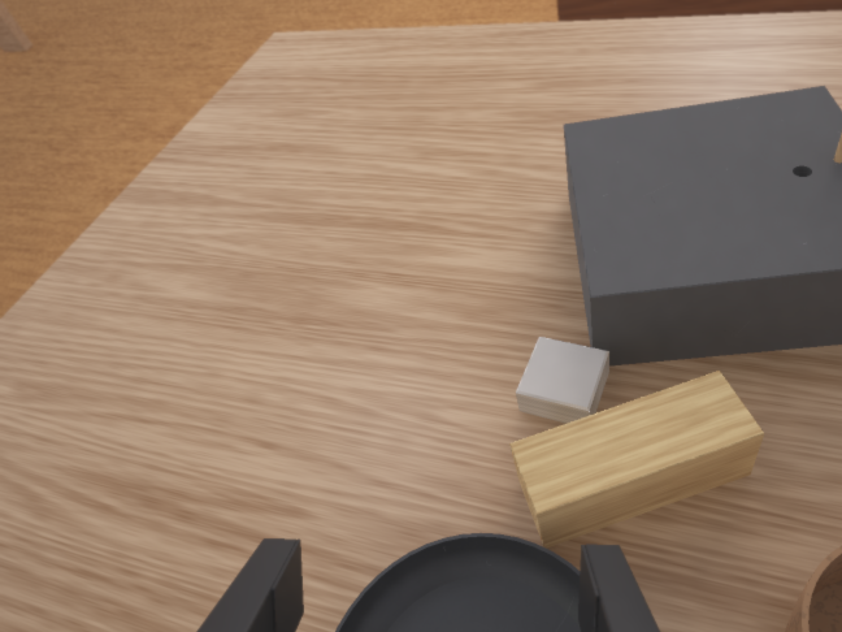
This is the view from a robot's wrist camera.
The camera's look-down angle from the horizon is 47°.
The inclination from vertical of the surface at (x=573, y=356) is 90°.
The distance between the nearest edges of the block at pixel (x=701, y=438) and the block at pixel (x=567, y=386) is 0.01 m.
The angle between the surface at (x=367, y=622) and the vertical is 36°.
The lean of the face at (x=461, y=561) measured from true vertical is 40°.
